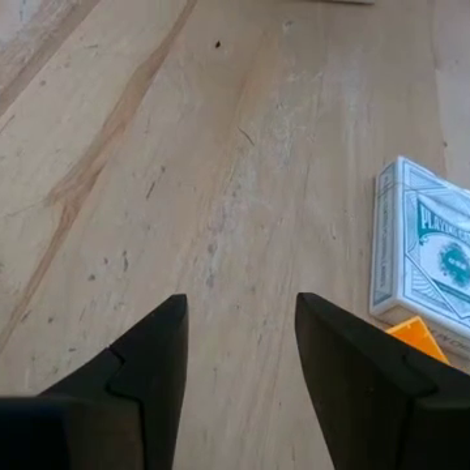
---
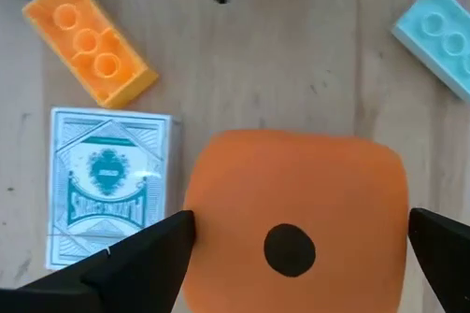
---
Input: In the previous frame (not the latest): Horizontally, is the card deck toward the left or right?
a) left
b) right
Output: b)
